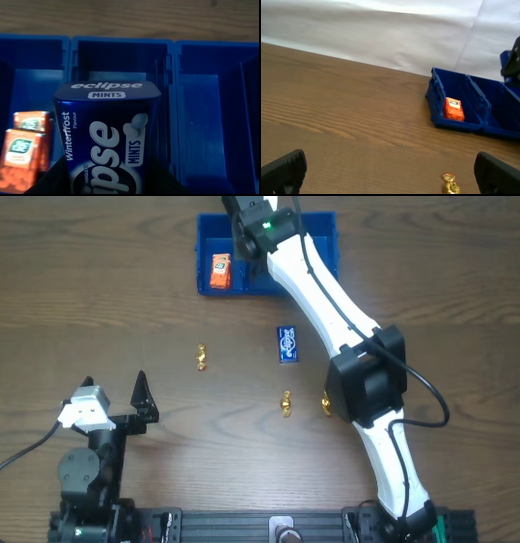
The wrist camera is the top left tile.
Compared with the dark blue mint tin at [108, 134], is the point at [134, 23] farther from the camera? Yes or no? yes
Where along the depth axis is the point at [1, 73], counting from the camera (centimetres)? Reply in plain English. As far as I can tell, the point at [1, 73] is 19.6cm from the camera.
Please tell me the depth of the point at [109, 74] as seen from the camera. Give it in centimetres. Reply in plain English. The point at [109, 74] appears at a camera distance of 24.3cm.
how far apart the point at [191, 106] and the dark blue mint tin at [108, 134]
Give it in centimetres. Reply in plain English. Measured point to point, the point at [191, 106] and the dark blue mint tin at [108, 134] are 21.4cm apart.
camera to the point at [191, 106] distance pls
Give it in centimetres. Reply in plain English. In camera coordinates, the point at [191, 106] has a depth of 25.1cm.
